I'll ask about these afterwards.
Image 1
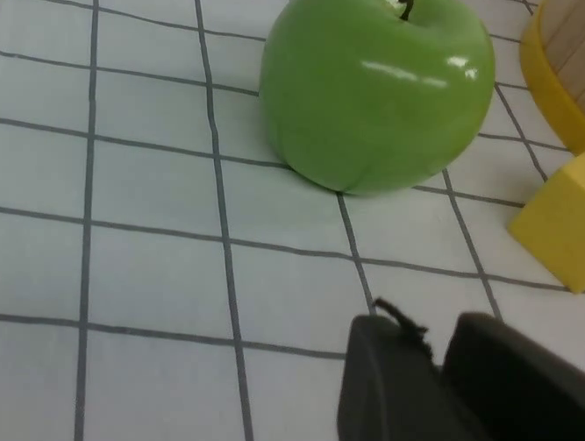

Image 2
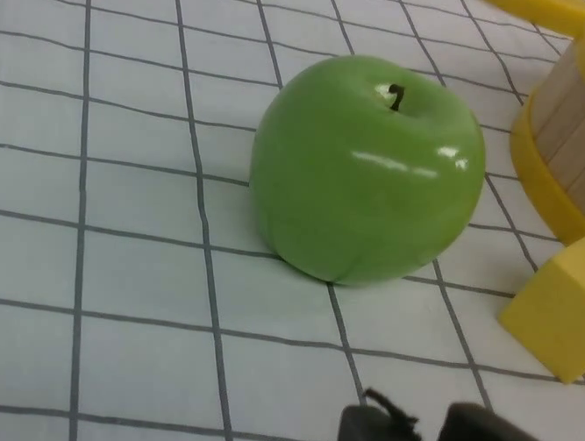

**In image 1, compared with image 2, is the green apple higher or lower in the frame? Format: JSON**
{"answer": "higher"}

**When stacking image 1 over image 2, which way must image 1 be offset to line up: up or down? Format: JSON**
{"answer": "down"}

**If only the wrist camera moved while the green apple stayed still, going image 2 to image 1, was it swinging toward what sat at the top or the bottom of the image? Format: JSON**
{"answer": "the bottom"}

